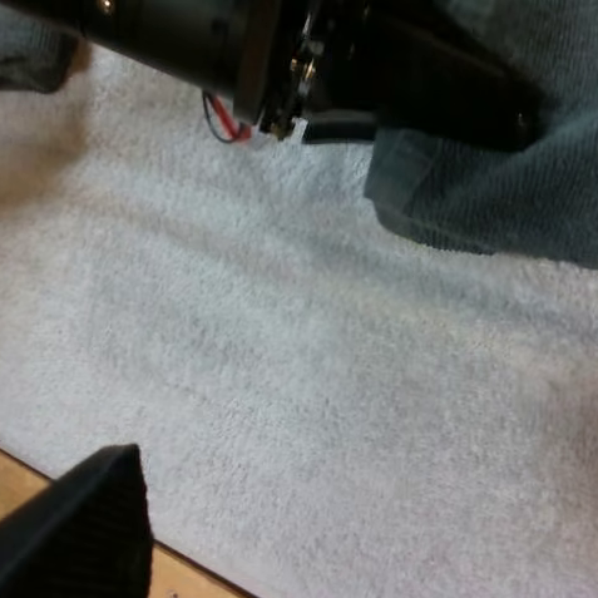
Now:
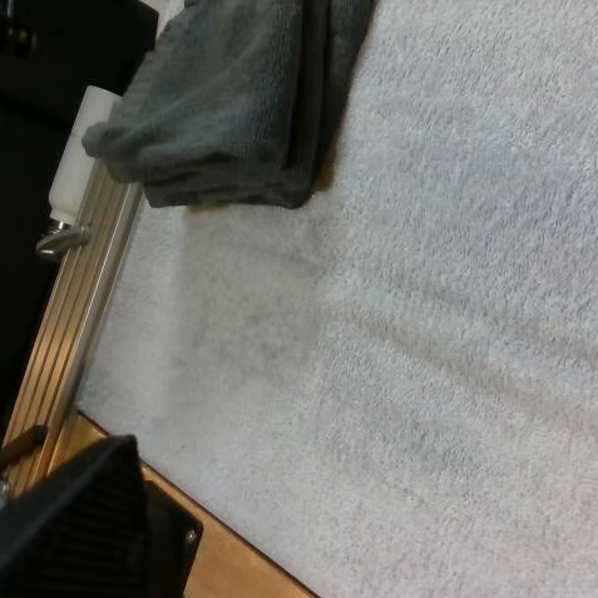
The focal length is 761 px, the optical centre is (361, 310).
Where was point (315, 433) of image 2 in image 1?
[88, 339]
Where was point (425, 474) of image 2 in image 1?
[206, 370]
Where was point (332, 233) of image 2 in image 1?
[94, 119]
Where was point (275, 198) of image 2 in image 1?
[24, 80]
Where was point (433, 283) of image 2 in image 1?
[205, 170]
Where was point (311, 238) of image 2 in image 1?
[71, 126]
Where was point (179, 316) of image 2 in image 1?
out of view
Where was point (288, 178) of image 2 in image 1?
[35, 54]
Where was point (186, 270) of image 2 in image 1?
out of view
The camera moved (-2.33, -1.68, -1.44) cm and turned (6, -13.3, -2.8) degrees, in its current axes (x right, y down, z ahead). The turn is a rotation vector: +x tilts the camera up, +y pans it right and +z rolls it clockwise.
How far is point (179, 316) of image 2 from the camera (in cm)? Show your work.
Same point in image 1: out of view, so can't triangulate
Depth ≈ 58.9 cm
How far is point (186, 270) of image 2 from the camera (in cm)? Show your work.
Same point in image 1: out of view, so can't triangulate
Depth ≈ 59.7 cm
